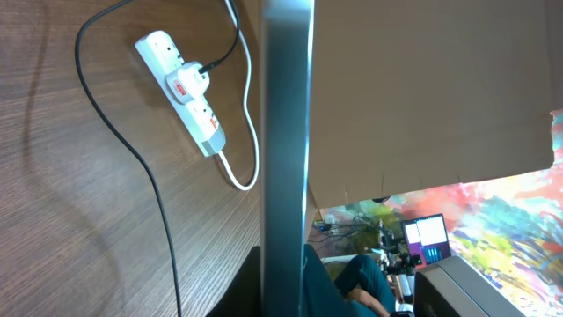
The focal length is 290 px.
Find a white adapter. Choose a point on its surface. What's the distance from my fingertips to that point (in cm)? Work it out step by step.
Where the fingertips would meet: pixel (279, 260), depth ≈ 9.5 cm
White adapter: pixel (185, 84), depth ≈ 40.7 cm
Forward = object depth − fingertip depth = 40.7 − 9.5 = 31.2 cm
Right of the fingertips ≈ -13.8 cm
Down from the fingertips ≈ -14.1 cm
Total distance = √(forward² + right² + down²) = √(31.2² + (-13.8)² + (-14.1)²) = 36.9 cm
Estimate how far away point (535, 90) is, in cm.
69.1
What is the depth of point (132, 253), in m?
0.334
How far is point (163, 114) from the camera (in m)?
0.425
